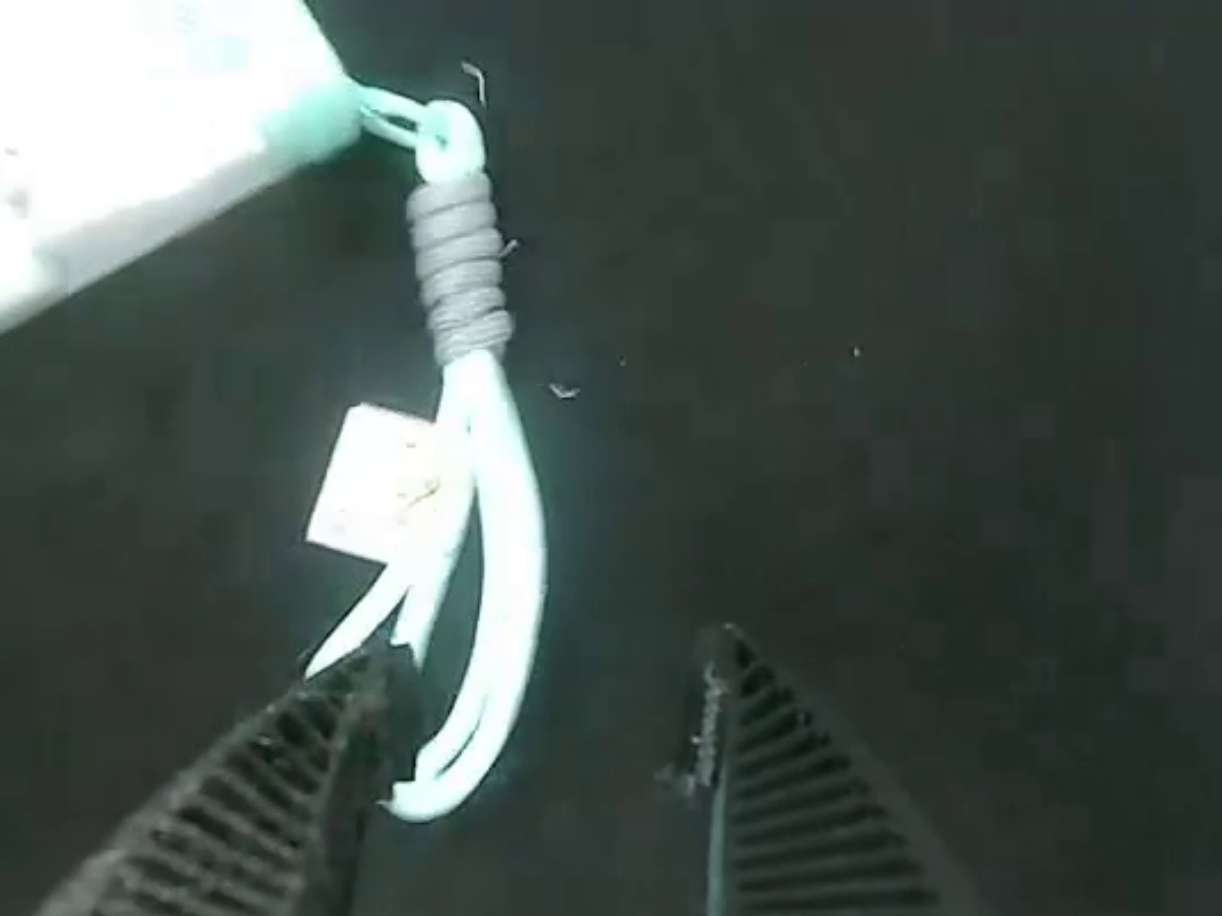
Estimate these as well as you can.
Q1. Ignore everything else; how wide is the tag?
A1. 25 millimetres

